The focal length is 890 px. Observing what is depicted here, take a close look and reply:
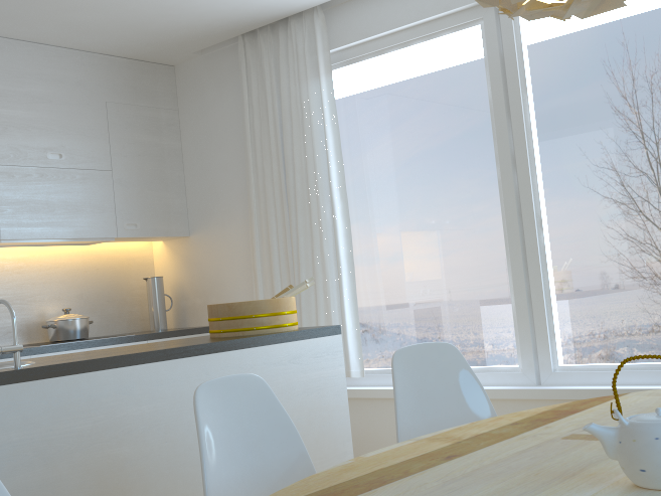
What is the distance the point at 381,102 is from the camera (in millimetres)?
4988

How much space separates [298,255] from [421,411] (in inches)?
96.2

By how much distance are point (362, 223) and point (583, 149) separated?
133cm

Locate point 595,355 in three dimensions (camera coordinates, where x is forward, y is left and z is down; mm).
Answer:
(4274, -1232, 503)

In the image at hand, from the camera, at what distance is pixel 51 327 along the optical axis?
203 inches

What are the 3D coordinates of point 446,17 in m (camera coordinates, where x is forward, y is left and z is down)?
(4.69, -0.60, -1.20)

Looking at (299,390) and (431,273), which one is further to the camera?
(431,273)

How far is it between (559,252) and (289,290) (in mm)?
1455

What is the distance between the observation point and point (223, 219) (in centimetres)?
566

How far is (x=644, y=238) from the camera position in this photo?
4.12 meters

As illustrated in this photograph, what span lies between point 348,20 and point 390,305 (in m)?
1.61

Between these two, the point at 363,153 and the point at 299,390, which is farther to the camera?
the point at 363,153

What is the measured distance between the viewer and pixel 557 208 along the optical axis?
4371 millimetres

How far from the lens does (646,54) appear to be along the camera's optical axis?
4098 mm

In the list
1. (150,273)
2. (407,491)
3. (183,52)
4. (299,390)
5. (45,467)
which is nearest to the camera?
(407,491)

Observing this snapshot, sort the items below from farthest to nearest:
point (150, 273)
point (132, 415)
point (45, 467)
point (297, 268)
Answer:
point (150, 273) > point (297, 268) > point (132, 415) > point (45, 467)

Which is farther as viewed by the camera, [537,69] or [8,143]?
[8,143]

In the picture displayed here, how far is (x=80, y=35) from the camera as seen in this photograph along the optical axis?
505 cm

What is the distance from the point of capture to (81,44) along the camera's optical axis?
522 centimetres

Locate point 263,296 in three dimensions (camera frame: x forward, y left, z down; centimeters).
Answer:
(537, 41, 29)

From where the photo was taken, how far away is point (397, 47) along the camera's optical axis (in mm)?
4897

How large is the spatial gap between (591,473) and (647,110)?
112 inches

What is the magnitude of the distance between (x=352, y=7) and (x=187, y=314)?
2.27 m
